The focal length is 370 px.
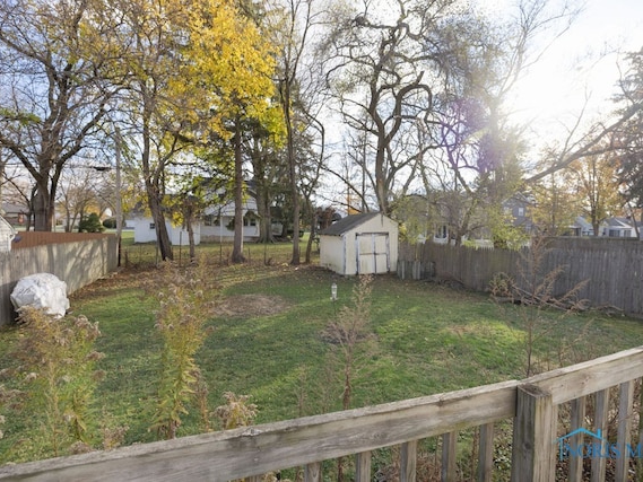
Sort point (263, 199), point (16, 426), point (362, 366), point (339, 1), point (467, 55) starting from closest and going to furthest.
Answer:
point (16, 426) < point (362, 366) < point (467, 55) < point (339, 1) < point (263, 199)

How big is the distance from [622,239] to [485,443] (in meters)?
25.7

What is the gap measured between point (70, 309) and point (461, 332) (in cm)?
865

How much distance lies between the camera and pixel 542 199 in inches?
920

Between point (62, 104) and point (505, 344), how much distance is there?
11.6m

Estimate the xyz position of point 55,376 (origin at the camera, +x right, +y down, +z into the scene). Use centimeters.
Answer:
(-165, 84, 227)

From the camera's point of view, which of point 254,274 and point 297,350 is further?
point 254,274

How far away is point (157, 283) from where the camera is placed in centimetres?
637

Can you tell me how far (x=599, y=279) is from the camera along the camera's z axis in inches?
367

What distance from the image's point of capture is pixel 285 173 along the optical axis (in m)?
23.3

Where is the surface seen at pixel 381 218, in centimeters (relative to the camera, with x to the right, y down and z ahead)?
(230, -87, 1423)

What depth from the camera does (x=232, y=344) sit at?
622cm

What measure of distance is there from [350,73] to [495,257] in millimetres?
10230

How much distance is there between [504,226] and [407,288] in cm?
401

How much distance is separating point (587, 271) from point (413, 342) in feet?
20.5

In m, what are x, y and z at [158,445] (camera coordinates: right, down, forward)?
(-0.47, 0.59, 1.06)

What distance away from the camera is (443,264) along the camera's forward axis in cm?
1320

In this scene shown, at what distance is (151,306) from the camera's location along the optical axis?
350 inches

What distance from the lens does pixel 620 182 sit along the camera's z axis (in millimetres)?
25619

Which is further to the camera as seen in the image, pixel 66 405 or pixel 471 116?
pixel 471 116

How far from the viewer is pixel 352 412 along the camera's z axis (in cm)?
133

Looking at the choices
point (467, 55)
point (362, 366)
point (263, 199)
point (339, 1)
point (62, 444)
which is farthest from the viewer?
point (263, 199)

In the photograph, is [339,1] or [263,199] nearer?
[339,1]
